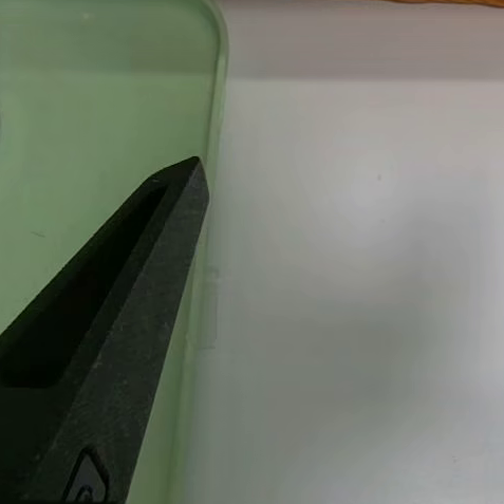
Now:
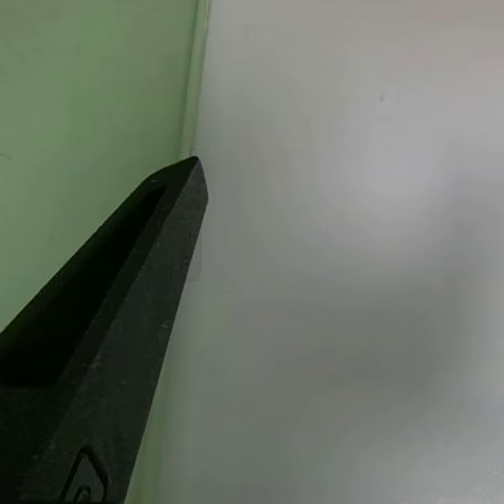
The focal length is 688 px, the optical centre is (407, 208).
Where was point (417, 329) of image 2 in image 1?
[414, 391]
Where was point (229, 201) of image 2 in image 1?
[242, 274]
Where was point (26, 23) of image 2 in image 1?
[59, 114]
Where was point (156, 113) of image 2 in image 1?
hidden
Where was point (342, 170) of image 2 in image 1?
[344, 245]
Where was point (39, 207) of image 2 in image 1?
hidden
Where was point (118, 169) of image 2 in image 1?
hidden
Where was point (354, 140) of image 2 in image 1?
[355, 216]
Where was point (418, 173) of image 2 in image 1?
[413, 247]
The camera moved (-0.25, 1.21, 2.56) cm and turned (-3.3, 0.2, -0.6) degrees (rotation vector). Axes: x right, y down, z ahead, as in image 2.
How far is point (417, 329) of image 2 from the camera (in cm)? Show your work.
In image 1: (414, 391)
Lens distortion: small
Without the rotation = (414, 391) rotated by (3.3, -0.2, 0.6) degrees = (410, 349)
Parallax in y = 349 - 329 = 20 px
Pixels from centre = 349 - 208 = 141 px
Depth = (focal length * move down - pixels from centre * move ahead) / parallax = (688 * 1.21 - 141 * 2.56) / 20 = (832.48 - 360.96) / 20 = 471.52 / 20 = 23.6 cm
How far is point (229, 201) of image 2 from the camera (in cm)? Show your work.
In image 1: (242, 274)
Lens distortion: small
Without the rotation = (242, 274) rotated by (3.3, -0.2, 0.6) degrees = (240, 232)
Parallax in y = 232 - 201 = 31 px
Pixels from centre = 232 - 208 = 24 px
Depth = (focal length * move down - pixels from centre * move ahead) / parallax = (688 * 1.21 - 24 * 2.56) / 31 = (832.48 - 61.44) / 31 = 771.04 / 31 = 24.9 cm
